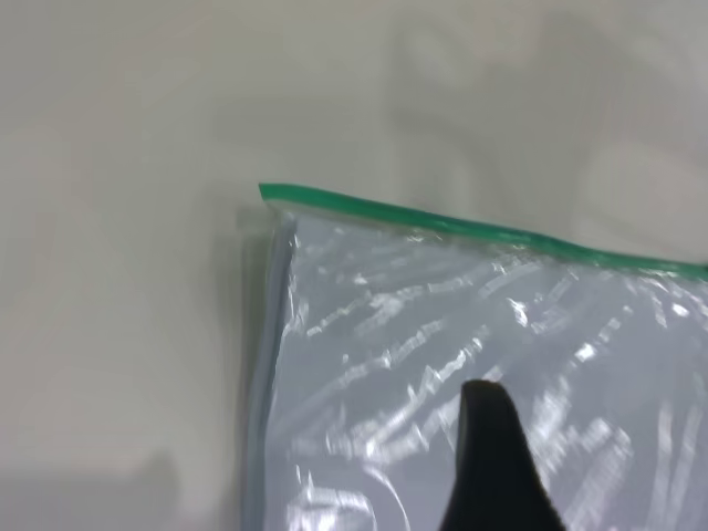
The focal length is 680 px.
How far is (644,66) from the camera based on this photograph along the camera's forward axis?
43.7 cm

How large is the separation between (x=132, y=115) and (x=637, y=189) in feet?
0.937

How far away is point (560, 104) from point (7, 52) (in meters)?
0.287

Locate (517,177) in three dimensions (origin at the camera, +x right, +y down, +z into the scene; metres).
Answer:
(0.085, -0.053, 0.372)

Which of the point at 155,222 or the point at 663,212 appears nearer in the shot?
the point at 155,222

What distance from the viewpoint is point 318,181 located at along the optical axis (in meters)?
0.326

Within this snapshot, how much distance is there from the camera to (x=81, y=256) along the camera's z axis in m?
0.279

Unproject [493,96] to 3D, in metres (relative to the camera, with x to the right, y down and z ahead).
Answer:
(0.074, -0.099, 0.381)

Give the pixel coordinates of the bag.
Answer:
(420,364)

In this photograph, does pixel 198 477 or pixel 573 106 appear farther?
pixel 573 106

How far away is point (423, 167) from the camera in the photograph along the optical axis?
1.148 feet

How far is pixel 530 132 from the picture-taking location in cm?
38.5

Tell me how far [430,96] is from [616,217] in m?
0.130

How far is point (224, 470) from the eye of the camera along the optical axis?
28.5 cm

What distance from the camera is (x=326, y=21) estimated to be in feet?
1.150

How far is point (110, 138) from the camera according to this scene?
0.966 feet

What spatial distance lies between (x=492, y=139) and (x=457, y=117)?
0.024 metres
